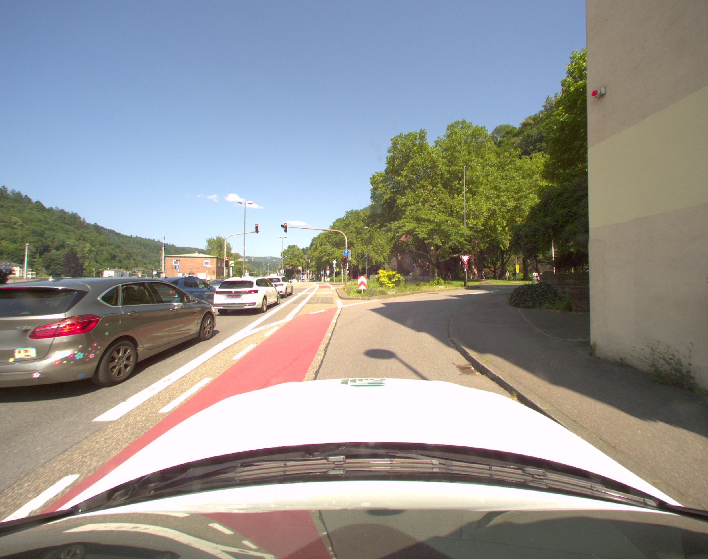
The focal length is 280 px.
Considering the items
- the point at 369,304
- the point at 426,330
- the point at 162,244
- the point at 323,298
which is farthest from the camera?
the point at 162,244

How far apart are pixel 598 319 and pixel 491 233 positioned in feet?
129

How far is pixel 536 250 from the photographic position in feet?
43.5

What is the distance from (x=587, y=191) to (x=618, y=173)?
47 centimetres

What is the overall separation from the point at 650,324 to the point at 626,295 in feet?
1.52

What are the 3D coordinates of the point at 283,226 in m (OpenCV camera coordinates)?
(-6.55, -4.84, 25.77)

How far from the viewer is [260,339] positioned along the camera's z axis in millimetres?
6728

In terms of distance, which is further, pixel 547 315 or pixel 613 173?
pixel 547 315

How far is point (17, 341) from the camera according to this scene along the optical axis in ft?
11.2

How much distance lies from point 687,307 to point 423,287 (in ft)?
61.1

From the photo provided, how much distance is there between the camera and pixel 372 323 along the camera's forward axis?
8.52 m

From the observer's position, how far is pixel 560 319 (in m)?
7.60

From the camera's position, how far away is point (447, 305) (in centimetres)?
1229

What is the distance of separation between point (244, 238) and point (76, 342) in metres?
30.9

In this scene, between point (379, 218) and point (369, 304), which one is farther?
point (379, 218)

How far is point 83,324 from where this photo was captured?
3.80m

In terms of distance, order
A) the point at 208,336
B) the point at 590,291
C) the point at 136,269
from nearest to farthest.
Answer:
the point at 590,291 < the point at 208,336 < the point at 136,269

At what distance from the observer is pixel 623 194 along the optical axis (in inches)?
154

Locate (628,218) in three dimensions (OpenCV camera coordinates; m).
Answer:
(3.90, -0.85, 3.84)

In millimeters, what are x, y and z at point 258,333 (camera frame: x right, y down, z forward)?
(-2541, 1435, 7504)

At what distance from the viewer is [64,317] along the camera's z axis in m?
3.63

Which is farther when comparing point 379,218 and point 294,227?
point 379,218

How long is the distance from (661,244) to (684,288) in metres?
0.66
